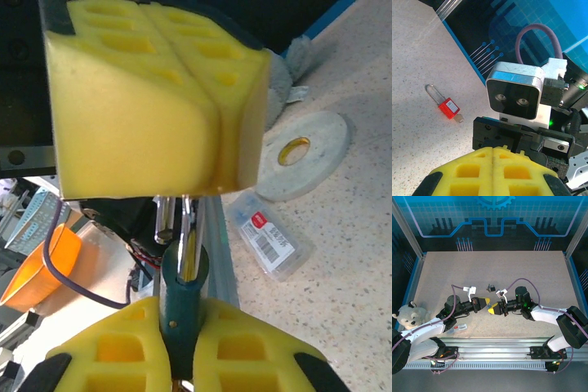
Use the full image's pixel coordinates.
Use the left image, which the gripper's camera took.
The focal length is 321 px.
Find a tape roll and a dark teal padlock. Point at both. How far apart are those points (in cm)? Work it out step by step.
Tape roll: at (299, 155), depth ≈ 36.7 cm
Dark teal padlock: at (183, 290), depth ≈ 7.3 cm
Gap across the image ≈ 15.7 cm
Depth gap = 36.7 - 7.3 = 29.4 cm
Distance = sqrt(gap across the image^2 + depth gap^2) = sqrt(15.7^2 + 29.4^2) = 33.3 cm
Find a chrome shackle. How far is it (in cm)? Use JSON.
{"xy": [191, 230], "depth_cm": 6.9}
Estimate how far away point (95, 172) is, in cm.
6.2
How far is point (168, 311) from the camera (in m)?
0.073
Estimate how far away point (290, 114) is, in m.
0.435
